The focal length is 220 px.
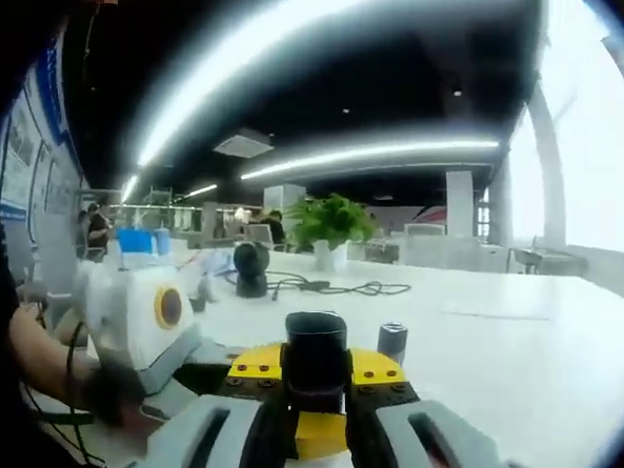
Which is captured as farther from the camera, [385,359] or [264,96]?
[264,96]

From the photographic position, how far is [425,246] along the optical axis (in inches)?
48.93

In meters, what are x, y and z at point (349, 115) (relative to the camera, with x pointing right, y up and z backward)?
(0.532, 1.757, -2.912)

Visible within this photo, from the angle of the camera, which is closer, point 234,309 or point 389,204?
point 234,309

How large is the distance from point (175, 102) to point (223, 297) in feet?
10.138

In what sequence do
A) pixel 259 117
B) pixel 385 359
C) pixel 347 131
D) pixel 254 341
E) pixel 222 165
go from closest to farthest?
pixel 385 359
pixel 254 341
pixel 259 117
pixel 347 131
pixel 222 165

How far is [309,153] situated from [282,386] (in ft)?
14.572

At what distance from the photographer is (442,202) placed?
15.417 ft

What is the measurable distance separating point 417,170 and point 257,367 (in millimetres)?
5239

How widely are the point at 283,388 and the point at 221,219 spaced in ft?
17.747

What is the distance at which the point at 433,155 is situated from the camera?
377.6 cm

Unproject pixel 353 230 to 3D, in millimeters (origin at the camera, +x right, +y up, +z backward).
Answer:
(154, 12, -828)

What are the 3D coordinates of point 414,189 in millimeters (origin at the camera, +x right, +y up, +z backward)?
(2494, 1107, -5000)

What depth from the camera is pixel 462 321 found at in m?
0.343

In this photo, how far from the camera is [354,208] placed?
2.720ft

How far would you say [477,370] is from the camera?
0.598 ft

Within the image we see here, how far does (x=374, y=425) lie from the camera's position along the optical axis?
0.150 feet

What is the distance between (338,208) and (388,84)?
2.265 meters

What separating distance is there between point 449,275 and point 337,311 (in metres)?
0.635

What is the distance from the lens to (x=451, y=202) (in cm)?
423.2

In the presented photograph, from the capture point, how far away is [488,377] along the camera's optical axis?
0.161m

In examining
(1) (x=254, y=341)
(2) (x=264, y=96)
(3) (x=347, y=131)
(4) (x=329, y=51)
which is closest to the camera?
(1) (x=254, y=341)

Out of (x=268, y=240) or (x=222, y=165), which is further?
(x=222, y=165)
